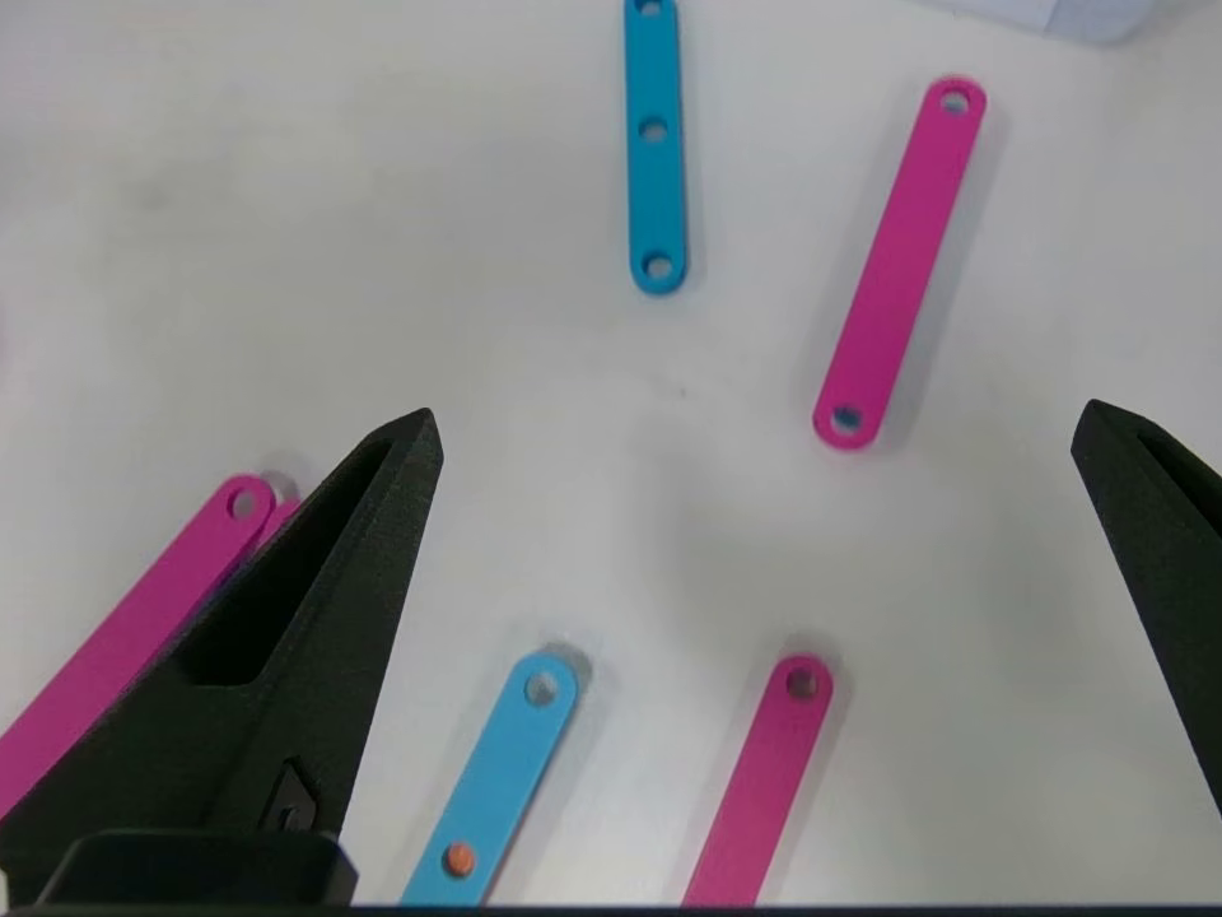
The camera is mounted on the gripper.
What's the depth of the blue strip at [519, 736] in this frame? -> In camera coordinates, the blue strip at [519, 736] has a depth of 228 millimetres.
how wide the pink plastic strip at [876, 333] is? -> The real width of the pink plastic strip at [876, 333] is roughly 20 millimetres.
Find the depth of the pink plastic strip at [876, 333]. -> From the lens, the pink plastic strip at [876, 333] is about 247 millimetres away.
